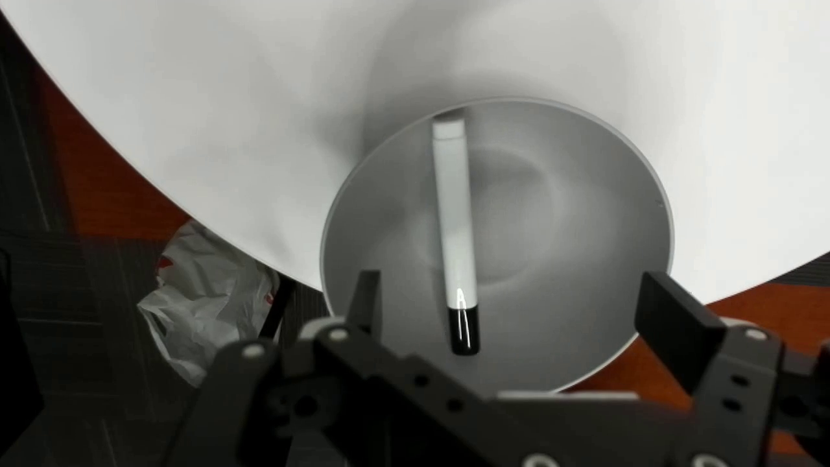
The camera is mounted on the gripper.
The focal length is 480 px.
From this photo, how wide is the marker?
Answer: The marker: about 1.8 cm.
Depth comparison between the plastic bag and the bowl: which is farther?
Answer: The plastic bag is the farther one.
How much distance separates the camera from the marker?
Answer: Depth: 25.5 cm.
